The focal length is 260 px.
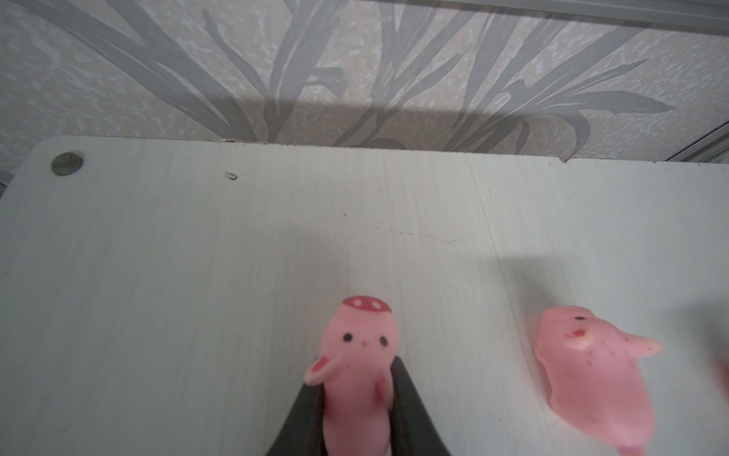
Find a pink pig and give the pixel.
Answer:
(357, 346)

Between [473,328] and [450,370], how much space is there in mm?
21

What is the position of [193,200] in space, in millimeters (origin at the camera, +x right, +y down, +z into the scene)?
(-85, -12, 128)

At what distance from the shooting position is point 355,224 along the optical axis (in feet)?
0.440

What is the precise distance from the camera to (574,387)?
9.7 centimetres

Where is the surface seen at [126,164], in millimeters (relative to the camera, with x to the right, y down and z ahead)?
(-123, -30, 132)

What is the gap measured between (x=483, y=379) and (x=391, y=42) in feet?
1.007

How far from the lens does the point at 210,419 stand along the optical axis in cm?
9.3

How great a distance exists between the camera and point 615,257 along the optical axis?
0.478 ft

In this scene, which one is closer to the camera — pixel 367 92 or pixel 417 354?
pixel 417 354

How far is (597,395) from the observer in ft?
0.302

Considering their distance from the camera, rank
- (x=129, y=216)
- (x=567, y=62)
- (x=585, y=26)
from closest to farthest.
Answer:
1. (x=129, y=216)
2. (x=585, y=26)
3. (x=567, y=62)

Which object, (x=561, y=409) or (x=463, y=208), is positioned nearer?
(x=561, y=409)

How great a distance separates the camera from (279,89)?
1.031 feet

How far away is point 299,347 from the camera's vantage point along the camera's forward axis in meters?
0.106

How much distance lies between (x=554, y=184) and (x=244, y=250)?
0.613ft

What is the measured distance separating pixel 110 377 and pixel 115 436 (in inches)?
0.72

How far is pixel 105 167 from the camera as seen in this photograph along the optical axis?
0.427 feet
